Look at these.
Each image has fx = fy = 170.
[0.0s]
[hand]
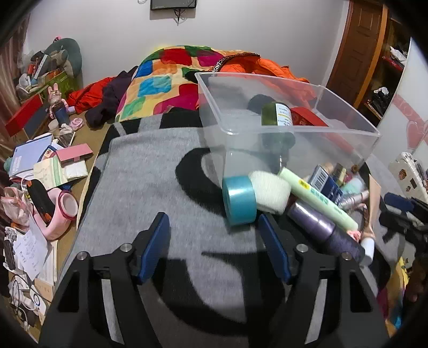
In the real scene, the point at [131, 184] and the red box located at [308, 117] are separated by 0.276 m, point to point.
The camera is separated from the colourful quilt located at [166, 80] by 0.545 m.
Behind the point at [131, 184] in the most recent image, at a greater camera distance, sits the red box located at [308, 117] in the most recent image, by 0.079 m.
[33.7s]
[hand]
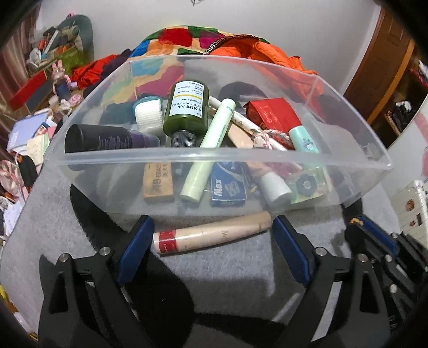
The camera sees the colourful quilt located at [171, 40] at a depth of 0.515 m.
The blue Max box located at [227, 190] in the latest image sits 0.085 m from the camera.
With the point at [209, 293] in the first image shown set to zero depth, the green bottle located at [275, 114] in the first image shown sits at 0.083 m.
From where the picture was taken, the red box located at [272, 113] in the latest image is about 0.171 m away.
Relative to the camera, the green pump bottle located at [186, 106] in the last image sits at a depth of 0.132 m.
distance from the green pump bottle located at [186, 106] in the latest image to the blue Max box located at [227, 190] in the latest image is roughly 0.086 m
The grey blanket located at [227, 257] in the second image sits 0.105 m from the camera.
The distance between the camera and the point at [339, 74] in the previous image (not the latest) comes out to 1.435 m.
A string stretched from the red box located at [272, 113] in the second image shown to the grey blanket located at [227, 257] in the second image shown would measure 0.155 m.
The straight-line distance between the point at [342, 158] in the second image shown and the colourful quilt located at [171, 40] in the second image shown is 0.757 m.
